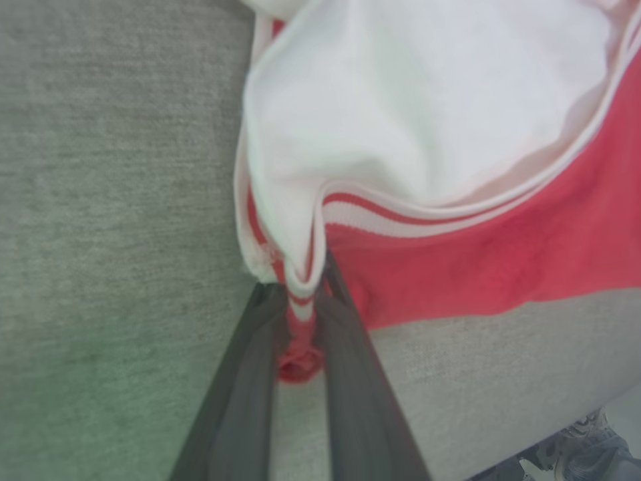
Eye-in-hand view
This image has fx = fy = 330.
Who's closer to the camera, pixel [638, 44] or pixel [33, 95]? Pixel [33, 95].
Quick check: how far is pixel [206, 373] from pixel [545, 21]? 15.5cm.
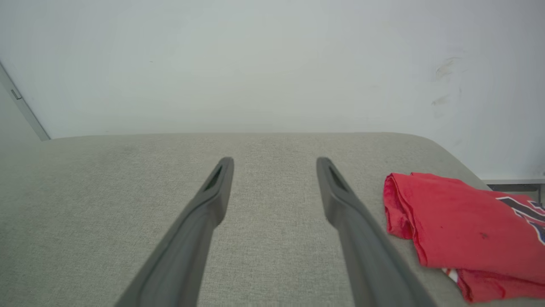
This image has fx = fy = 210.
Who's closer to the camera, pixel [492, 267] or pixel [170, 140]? Pixel [492, 267].
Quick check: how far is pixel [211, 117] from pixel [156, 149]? 26.2cm.
